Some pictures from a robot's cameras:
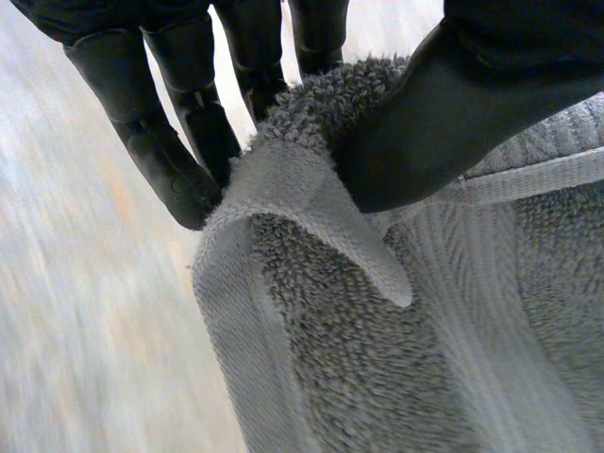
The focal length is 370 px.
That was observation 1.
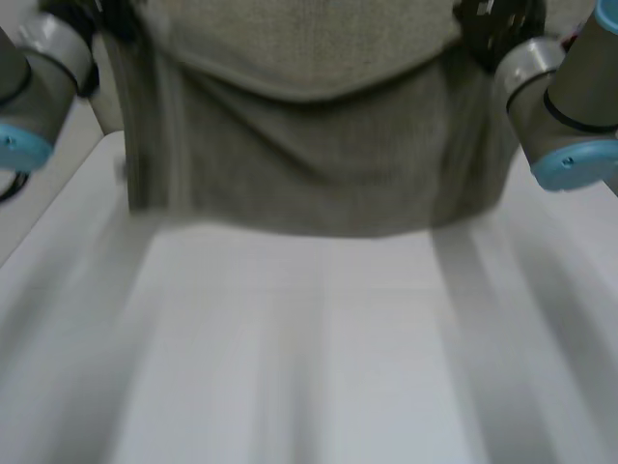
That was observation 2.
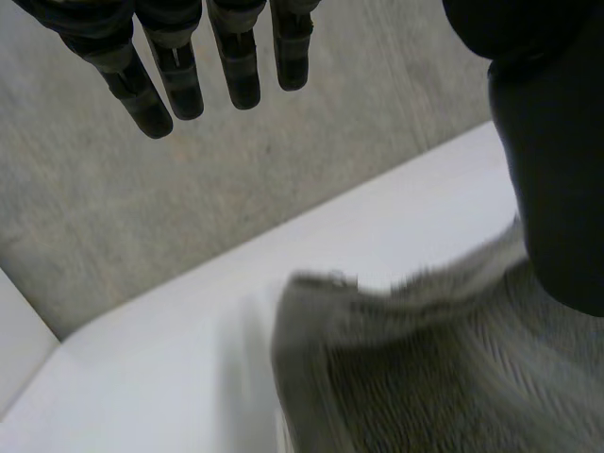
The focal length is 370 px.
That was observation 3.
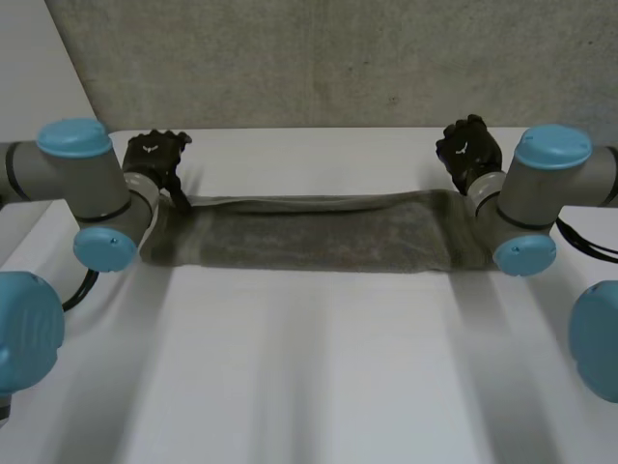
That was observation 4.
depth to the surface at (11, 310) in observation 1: 43.8 cm
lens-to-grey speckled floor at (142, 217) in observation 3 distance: 48.2 cm
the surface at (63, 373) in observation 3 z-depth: 38.3 cm
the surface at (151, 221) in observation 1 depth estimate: 47.8 cm
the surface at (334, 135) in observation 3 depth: 50.7 cm
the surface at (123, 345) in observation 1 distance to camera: 44.7 cm
